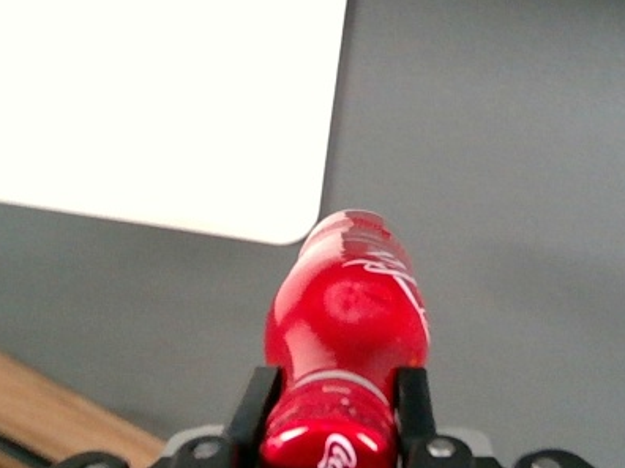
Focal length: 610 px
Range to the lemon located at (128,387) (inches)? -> I can't find the lemon in this picture.
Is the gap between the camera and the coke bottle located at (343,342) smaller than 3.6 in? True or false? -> false
